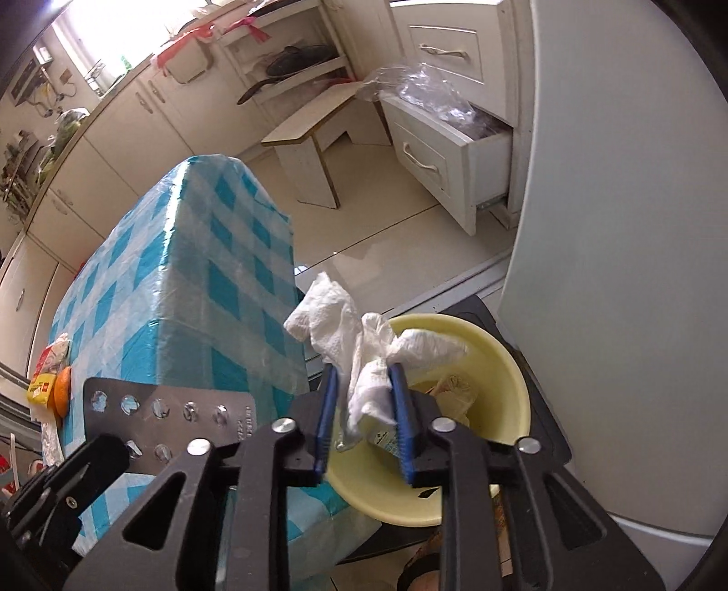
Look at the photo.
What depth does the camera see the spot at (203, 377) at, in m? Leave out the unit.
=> 0.180
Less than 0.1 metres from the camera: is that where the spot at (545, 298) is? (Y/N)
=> N
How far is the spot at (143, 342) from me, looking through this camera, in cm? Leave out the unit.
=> 15.1
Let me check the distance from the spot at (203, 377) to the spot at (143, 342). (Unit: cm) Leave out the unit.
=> 5.4
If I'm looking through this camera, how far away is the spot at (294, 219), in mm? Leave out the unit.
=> 831
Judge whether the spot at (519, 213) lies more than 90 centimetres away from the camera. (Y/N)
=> N
